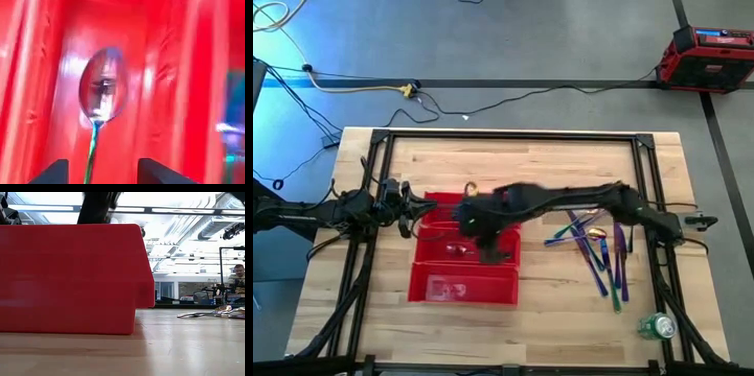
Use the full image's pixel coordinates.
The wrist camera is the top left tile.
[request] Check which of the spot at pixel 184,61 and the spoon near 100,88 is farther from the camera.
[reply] the spoon near 100,88
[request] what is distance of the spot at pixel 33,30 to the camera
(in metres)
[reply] 0.181 metres
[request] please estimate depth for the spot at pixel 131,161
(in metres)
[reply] 0.254 metres
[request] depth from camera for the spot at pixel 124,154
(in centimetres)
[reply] 25.4 centimetres
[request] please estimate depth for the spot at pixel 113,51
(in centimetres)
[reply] 26.8 centimetres
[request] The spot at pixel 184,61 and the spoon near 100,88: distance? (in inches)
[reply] 3.7 inches
